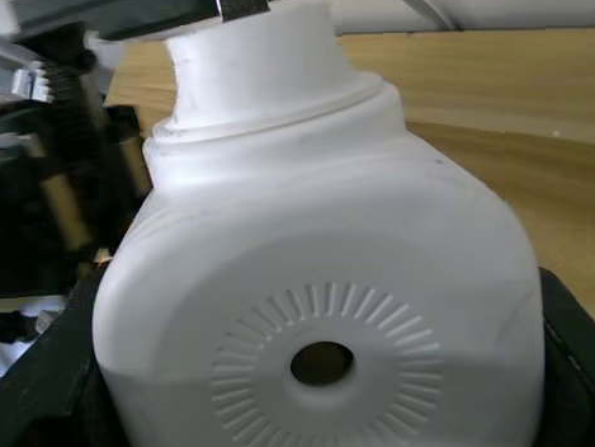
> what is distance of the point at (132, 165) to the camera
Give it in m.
Somewhere near 0.130 m.
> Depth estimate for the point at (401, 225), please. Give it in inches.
About 2.4 in from the camera.
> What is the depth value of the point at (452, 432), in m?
I'd estimate 0.069 m.
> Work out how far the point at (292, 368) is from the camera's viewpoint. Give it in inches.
Depth: 2.7 in.
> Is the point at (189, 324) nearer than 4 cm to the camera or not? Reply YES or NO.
NO
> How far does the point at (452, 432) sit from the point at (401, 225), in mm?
It comes to 31 mm.
